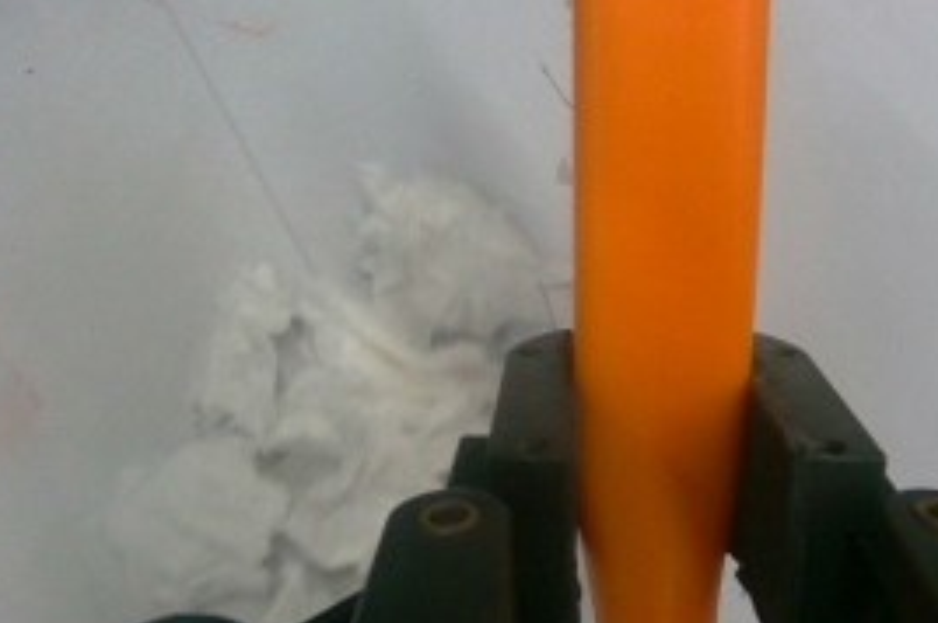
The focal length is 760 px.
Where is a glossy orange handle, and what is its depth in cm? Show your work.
Pixel: (666, 197)
Edges: (575, 353), (750, 353)
Apparent size = 750 - 575 = 175 px
Physical size: about 2.1 cm
Depth = focal length * physical size / apparent size = 760 * 2.1 / 175 = 9.1 cm
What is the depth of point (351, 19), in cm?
26.4
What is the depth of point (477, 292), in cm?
23.2
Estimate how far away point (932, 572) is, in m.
0.063
